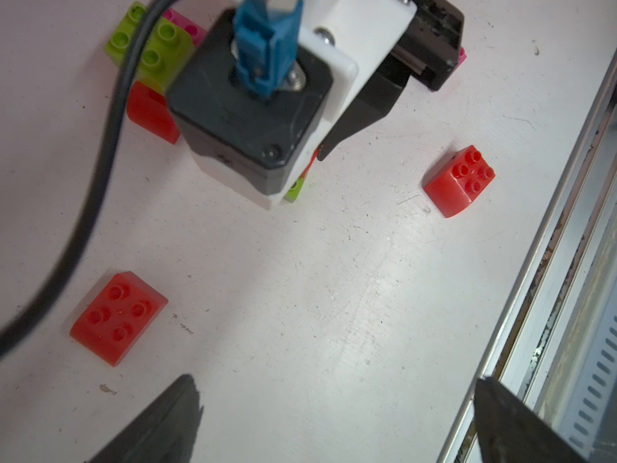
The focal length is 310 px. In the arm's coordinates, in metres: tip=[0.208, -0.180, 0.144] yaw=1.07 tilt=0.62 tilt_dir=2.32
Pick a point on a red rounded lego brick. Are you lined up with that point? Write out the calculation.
Red rounded lego brick: at (461, 180)
Where the gripper would land if lowered straight down: (291, 317)
Gap right in the picture ≈ 0.130 m
Gap up in the picture ≈ 0.096 m
Picture right, in the arm's axes = (cos(yaw), sin(yaw)) = (cos(1.07), sin(1.07)) = (0.480, 0.877)
Picture up, in the arm's axes = (-sin(yaw), cos(yaw)) = (-0.877, 0.480)
Move = gap right × picture right + gap up × picture up = 0.130 × (0.480, 0.877) + 0.096 × (-0.877, 0.480) = (-0.022, 0.160) m
Target = tip + move = (0.208, -0.180) + (-0.022, 0.160) = (0.186, -0.020) m
Distance to move = √((-0.022)² + 0.160²) = 0.162 m
Lined up (within 0.02 m)? 0.162 ≥ 0.02, so no
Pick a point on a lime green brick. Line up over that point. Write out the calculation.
Lime green brick: at (169, 47)
Where the gripper would land if lowered straight down: (291, 317)
Gap right in the picture ≈ -0.072 m
Gap up in the picture ≈ 0.144 m
Picture right, in the arm's axes = (cos(yaw), sin(yaw)) = (cos(1.07), sin(1.07)) = (0.480, 0.877)
Picture up, in the arm's axes = (-sin(yaw), cos(yaw)) = (-0.877, 0.480)
Move = gap right × picture right + gap up × picture up = -0.072 × (0.480, 0.877) + 0.144 × (-0.877, 0.480) = (-0.161, 0.006) m
Target = tip + move = (0.208, -0.180) + (-0.161, 0.006) = (0.047, -0.174) m
Distance to move = √((-0.161)² + 0.006²) = 0.161 m
Lined up to begin with (within 0.02 m)? 0.161 ≥ 0.02, so no
